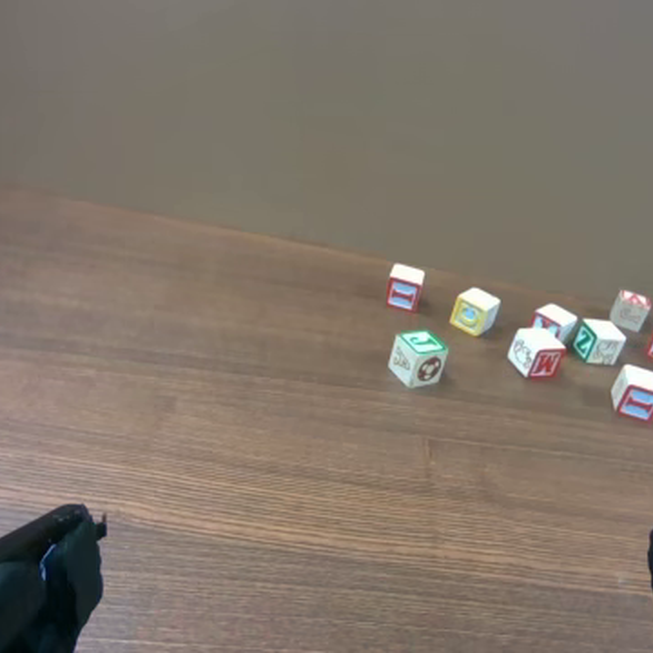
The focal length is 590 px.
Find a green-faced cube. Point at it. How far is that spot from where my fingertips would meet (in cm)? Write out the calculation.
Where the fingertips would meet: at (381, 536), depth ≈ 9.5 cm
Green-faced cube: at (597, 345), depth ≈ 51.5 cm
Ahead = object depth − fingertip depth = 51.5 − 9.5 = 42.0 cm
Right of the fingertips ≈ 18.5 cm
Down from the fingertips ≈ -1.8 cm
Total distance = √(ahead² + right² + down²) = √(42.0² + 18.5² + (-1.8)²) = 45.9 cm
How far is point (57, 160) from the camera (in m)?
0.574
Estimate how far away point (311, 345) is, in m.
0.455
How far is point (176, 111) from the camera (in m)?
0.554
